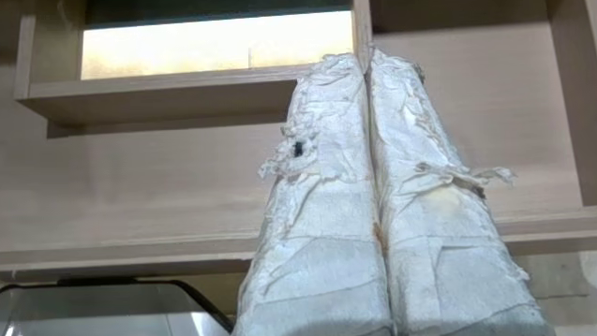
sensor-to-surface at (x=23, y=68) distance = 0.70 metres
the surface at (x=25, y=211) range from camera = 0.79 metres
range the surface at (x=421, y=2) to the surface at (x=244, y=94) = 0.29 metres
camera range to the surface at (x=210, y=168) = 0.78 metres
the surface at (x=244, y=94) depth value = 0.72 metres
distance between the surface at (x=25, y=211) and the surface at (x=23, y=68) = 0.19 metres
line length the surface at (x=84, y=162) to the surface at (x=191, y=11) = 0.27 metres
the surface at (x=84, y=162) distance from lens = 0.80 metres
